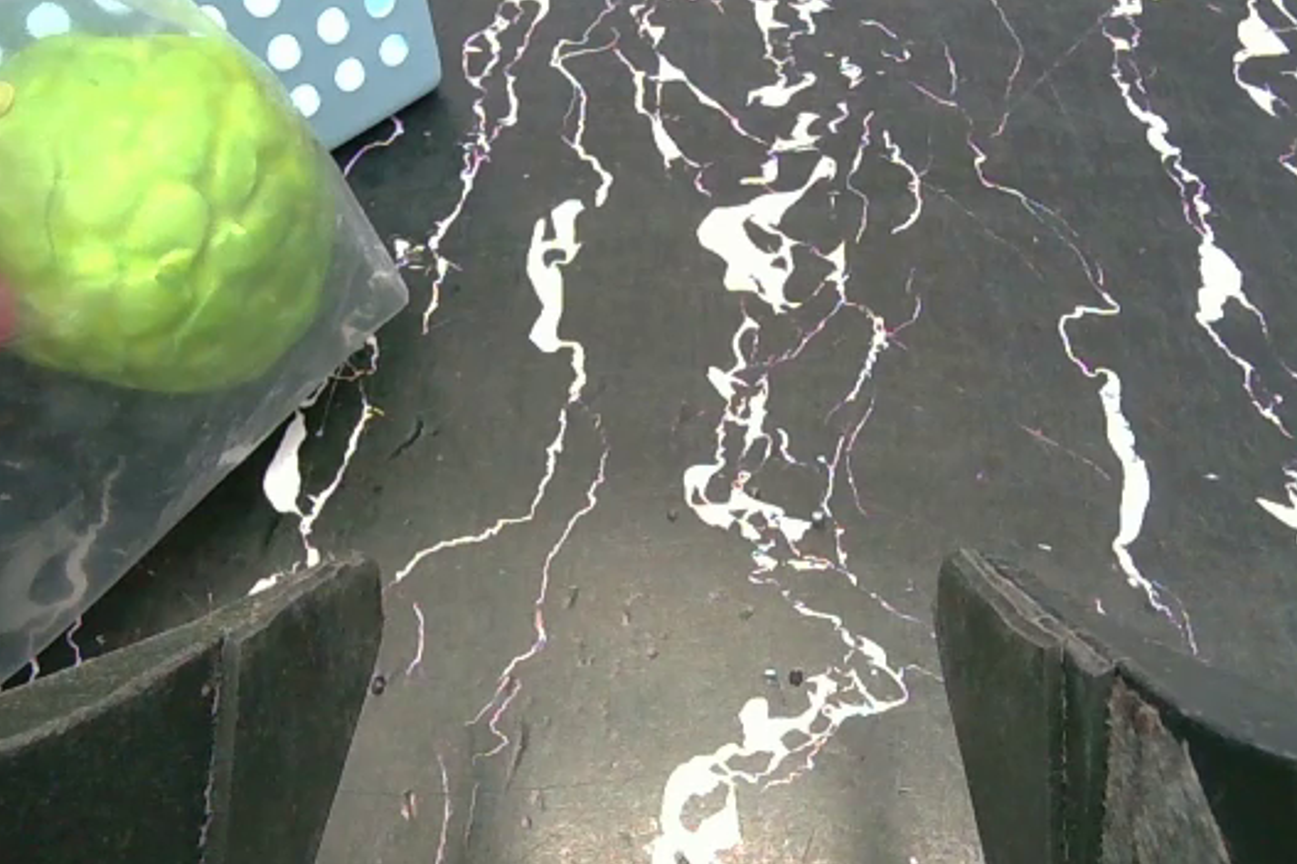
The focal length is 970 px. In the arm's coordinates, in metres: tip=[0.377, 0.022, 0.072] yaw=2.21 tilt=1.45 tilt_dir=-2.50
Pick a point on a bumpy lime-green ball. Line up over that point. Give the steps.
Bumpy lime-green ball: pixel (148, 198)
Where the gripper would land: (671, 696)
Offset right in the picture ~ -0.090 m
Offset up in the picture ~ 0.066 m
Picture right, in the arm's axes = (cos(yaw), sin(yaw)) = (cos(2.21), sin(2.21)) = (-0.597, 0.803)
Picture up, in the arm's axes = (-sin(yaw), cos(yaw)) = (-0.803, -0.597)
Move = offset right * picture right + offset up * picture up = -0.090 * (-0.597, 0.803) + 0.066 * (-0.803, -0.597) = (0.001, -0.112) m
Target = tip + move = (0.377, 0.022) + (0.001, -0.112) = (0.378, -0.090) m
Distance to move = sqrt(0.001**2 + (-0.112)**2) = 0.112 m
Lined up before the move (within 0.02 m)? 0.112 >= 0.02, so no
